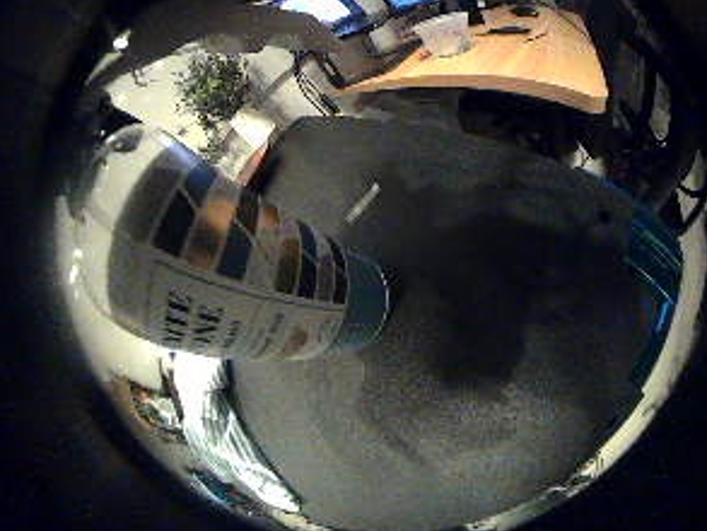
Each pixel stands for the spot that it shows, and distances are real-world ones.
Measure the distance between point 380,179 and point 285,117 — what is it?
662 mm

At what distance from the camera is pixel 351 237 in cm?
15.2

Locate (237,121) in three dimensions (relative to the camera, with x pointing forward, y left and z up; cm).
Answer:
(37.3, 36.1, 37.8)

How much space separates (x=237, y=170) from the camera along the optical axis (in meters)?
0.576

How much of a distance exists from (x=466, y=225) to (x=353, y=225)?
0.092 m

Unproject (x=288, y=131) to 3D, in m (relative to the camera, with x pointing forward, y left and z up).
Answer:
(0.466, 0.228, 0.406)

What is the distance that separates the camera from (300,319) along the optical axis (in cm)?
6.3

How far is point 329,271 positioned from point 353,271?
0.017 m

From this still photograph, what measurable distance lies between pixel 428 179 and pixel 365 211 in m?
0.059

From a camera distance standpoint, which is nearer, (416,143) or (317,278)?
(317,278)

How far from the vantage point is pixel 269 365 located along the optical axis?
0.178 m

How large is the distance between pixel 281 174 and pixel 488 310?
1.255ft

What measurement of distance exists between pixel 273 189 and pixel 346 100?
1.978ft

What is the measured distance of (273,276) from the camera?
55 mm

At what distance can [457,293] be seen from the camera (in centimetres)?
9.0

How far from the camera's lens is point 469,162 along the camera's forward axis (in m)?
0.099

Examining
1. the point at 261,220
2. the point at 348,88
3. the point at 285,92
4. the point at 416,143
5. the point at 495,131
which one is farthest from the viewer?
the point at 495,131

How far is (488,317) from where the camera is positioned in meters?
0.077

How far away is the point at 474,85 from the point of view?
0.133 m

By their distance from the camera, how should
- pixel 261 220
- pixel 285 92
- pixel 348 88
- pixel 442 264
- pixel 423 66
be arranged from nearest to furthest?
pixel 261 220 → pixel 442 264 → pixel 423 66 → pixel 348 88 → pixel 285 92

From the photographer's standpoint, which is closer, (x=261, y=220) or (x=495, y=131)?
(x=261, y=220)

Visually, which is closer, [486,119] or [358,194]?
[358,194]

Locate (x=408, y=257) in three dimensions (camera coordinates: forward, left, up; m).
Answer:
(0.114, -0.036, 0.005)
